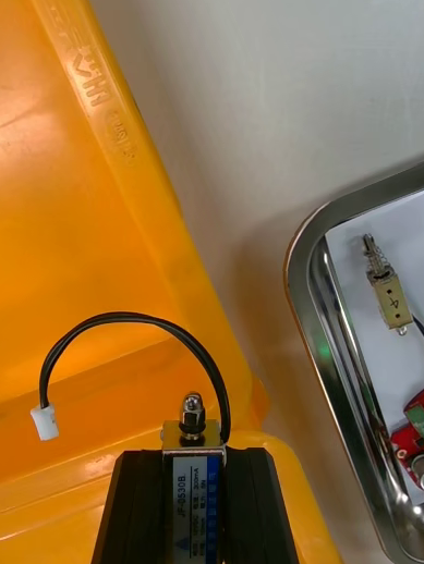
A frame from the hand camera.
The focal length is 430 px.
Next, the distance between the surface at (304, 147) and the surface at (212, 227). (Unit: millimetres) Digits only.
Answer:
61
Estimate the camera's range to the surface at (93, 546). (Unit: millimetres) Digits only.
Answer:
295
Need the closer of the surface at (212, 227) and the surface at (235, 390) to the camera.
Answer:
surface at (235, 390)
